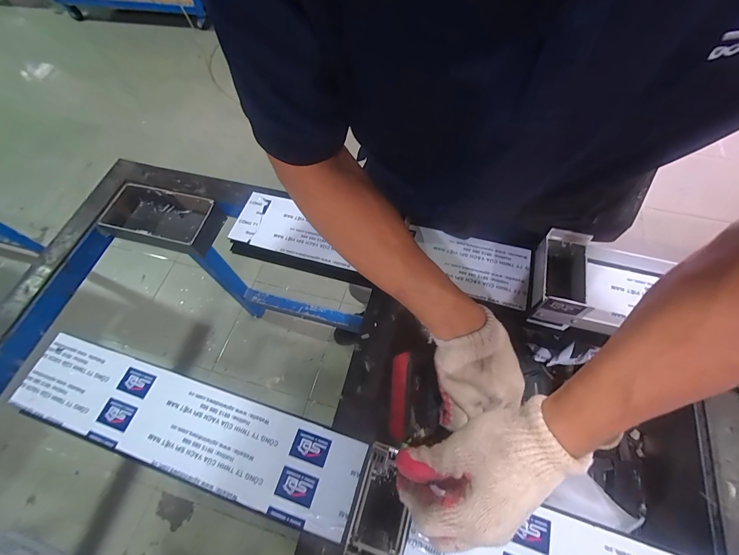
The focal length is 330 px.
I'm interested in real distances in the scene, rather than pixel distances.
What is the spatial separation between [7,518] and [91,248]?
1302mm

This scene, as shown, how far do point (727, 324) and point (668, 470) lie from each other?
1.386 ft

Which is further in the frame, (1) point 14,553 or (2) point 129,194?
(2) point 129,194

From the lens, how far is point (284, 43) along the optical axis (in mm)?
200

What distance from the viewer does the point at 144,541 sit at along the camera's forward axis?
1.080m

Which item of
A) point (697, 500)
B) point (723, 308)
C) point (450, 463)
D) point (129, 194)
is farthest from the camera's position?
point (129, 194)

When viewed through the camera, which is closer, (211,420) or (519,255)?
(211,420)

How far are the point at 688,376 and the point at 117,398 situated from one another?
579 mm

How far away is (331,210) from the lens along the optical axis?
1.112 ft

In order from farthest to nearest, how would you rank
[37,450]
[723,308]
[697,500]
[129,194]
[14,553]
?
[37,450], [129,194], [697,500], [14,553], [723,308]

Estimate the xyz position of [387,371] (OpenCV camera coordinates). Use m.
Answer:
(0.025, 0.135, 0.475)

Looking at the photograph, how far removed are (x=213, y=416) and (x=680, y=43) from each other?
50.1 centimetres

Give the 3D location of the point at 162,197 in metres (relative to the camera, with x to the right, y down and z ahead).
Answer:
(-0.421, -0.163, 0.670)

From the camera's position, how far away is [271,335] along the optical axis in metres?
1.364

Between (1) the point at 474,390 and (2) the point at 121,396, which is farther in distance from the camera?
(2) the point at 121,396

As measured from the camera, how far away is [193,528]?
1.086m

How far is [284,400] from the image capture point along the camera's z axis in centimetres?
122.5

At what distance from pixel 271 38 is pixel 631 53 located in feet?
0.624

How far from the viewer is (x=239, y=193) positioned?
2.090ft

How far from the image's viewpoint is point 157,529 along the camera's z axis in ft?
3.604

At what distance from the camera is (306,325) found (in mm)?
1353

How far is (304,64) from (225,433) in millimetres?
397

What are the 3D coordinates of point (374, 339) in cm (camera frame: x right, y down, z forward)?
(0.8, 9.2, 49.2)
